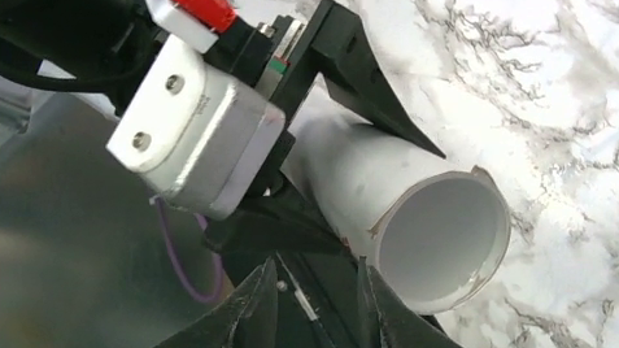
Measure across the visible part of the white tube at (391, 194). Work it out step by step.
True size ≈ 5.6 cm
Edges: (346, 243), (430, 155)
Apparent size = √((430 − 346)² + (243 − 155)²) = 122 px
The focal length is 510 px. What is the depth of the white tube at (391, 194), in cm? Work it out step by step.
Distance from the camera = focal length × true size / apparent size = 510 × 5.6 / 122 = 23.4 cm
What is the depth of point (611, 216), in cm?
42.5
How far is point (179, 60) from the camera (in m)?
0.15
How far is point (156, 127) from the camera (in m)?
0.15
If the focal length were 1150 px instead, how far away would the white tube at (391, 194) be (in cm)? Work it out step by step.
Distance from the camera = focal length × true size / apparent size = 1150 × 5.6 / 122 = 52.8 cm
